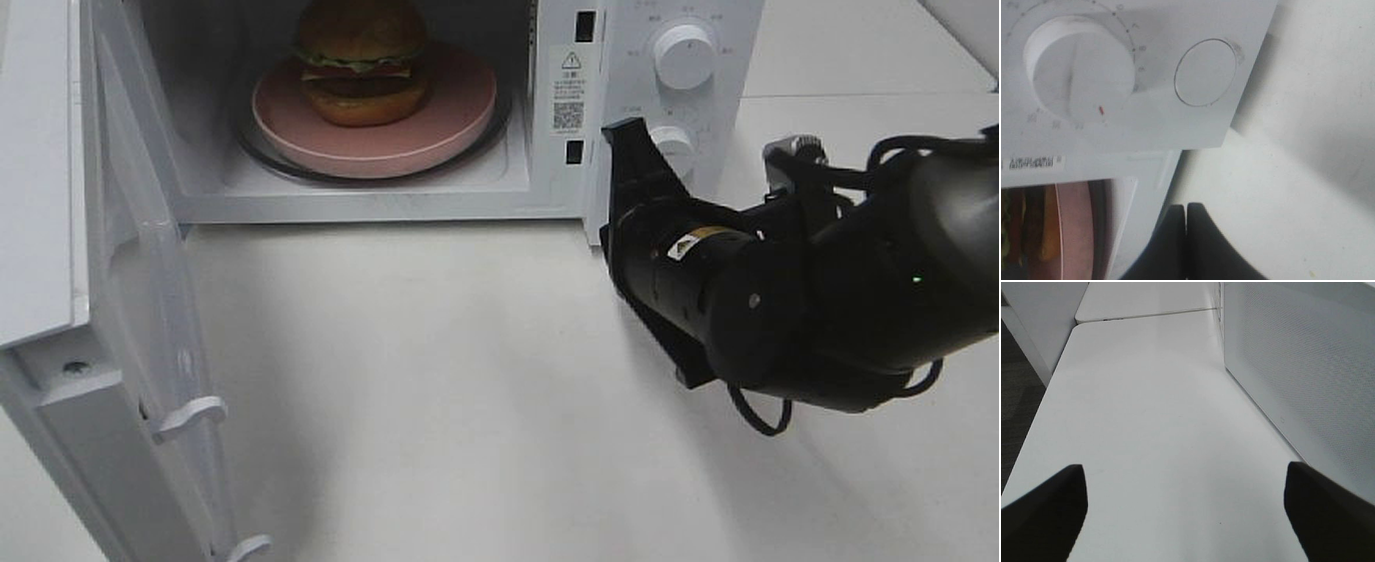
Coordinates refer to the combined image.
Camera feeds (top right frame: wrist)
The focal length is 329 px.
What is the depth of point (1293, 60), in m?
0.17
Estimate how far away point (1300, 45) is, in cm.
16.4
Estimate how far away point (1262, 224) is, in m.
0.18
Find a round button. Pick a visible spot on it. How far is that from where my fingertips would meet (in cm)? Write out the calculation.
Where the fingertips would meet: at (1179, 228), depth ≈ 12.0 cm
Round button: at (1205, 73), depth ≈ 15.8 cm
Ahead = object depth - fingertip depth = 15.8 - 12.0 = 3.8 cm
Right of the fingertips ≈ 1.3 cm
Down from the fingertips ≈ -6.4 cm
Straight-line distance = √(ahead² + right² + down²) = √(3.8² + 1.3² + (-6.4)²) = 7.6 cm
